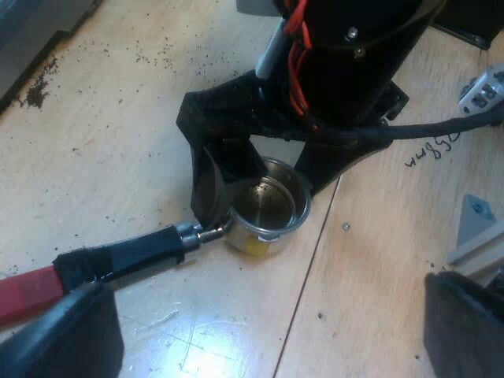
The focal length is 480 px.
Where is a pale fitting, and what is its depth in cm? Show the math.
Pixel: (484, 90)
Opposite edges: (478, 76), (490, 110)
Size in the image = √((490 − 478)² + (110 − 76)²) = 36 px
Real size ≈ 3.0 cm
Distance = focal length × real size / size in the image = 480 × 3.0 / 36 = 40.0 cm
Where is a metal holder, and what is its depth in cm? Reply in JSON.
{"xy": [268, 206], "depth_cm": 32.4}
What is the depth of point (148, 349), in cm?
28.7
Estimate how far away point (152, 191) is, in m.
0.33
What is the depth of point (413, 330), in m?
0.33
